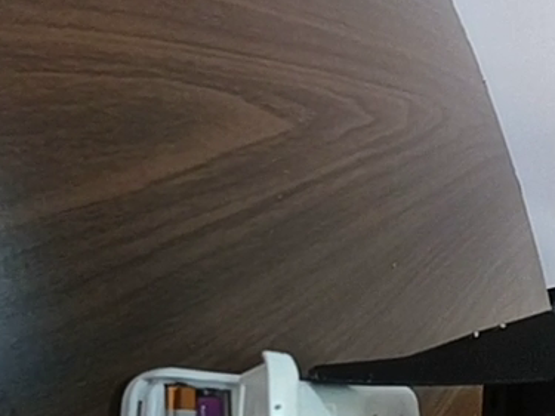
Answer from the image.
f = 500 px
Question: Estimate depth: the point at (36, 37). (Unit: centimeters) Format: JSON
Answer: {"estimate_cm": 11.9}

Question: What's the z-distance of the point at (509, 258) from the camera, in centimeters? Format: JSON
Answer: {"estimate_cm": 44.1}

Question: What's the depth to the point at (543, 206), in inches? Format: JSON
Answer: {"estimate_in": 23.9}

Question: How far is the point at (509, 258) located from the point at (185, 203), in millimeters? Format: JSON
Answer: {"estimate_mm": 389}

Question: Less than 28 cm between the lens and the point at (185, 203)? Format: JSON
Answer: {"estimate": true}

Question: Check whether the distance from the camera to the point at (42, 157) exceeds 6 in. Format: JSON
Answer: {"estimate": false}

